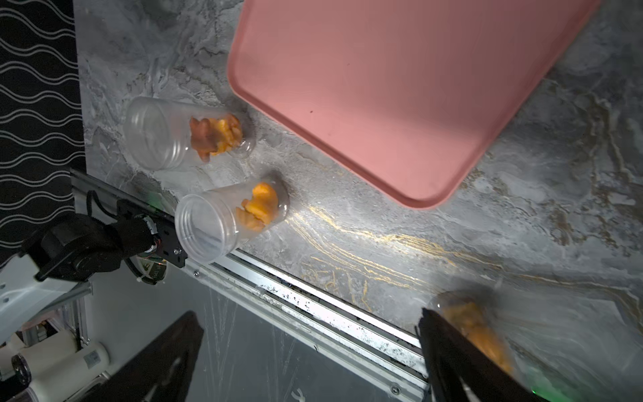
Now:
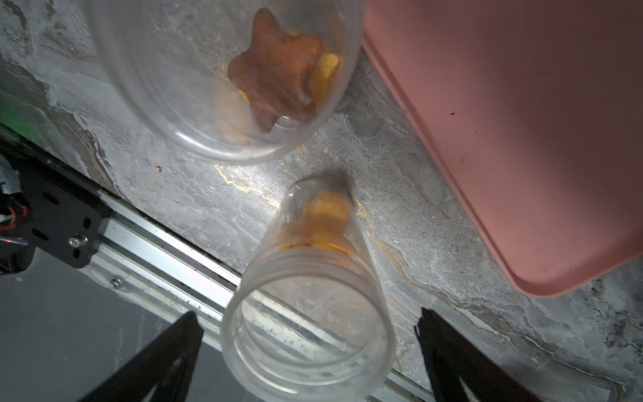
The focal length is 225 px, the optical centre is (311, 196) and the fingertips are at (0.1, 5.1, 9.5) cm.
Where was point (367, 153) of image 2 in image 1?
[281, 154]
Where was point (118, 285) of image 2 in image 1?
[197, 275]
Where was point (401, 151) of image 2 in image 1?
[297, 145]
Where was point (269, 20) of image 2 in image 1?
[193, 120]
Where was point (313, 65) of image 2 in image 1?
[211, 129]
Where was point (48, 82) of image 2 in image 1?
[160, 180]
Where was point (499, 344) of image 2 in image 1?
[440, 267]
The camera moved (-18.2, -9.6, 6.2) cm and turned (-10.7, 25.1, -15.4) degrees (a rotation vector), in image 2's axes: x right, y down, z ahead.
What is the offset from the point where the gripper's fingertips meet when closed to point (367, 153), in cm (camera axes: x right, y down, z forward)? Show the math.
Match in image 1: (281, 154)
Lens distortion: small
Without the rotation = (281, 154) rotated by (10.7, -25.1, 15.4) degrees = (185, 73)
Shift in x = 185 - 367 = -182 px
Pixels from centre = 185 - 311 = -126 px
Depth = (focal length · move right - pixels from centre · move ahead) / shift = (225 · (-18.2) - (-126) · 6.2) / (-182) = (-4095 - (-781.2)) / (-182) = -3313.8 / (-182) = 18.2 cm
Right of the camera ≈ 4.5 cm
Down from the camera ≈ -3.3 cm
From the fingertips = (right, down, depth) - fingertips = (4.5, -3.3, 18.2) - (0.1, 5.1, 9.5) = (4.4, -8.4, 8.7) cm
If I closed now, would that point be between the fingertips? no
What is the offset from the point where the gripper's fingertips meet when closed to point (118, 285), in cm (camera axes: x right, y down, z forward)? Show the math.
Match in image 1: (197, 275)
Lens distortion: small
Without the rotation = (197, 275) rotated by (10.7, -25.1, 15.4) degrees = (13, 192)
Shift in x = 13 - 118 = -105 px
Pixels from centre = 13 - 311 = -298 px
Depth = (focal length · move right - pixels from centre · move ahead) / shift = (225 · (-18.2) - (-298) · 6.2) / (-105) = (-4095 - (-1847.6)) / (-105) = -2247.4 / (-105) = 21.4 cm
Right of the camera ≈ -18.4 cm
Down from the camera ≈ 7.9 cm
From the fingertips = (right, down, depth) - fingertips = (-18.4, 7.9, 21.4) - (0.1, 5.1, 9.5) = (-18.5, 2.8, 11.9) cm
If I closed now, would that point be between the fingertips? no
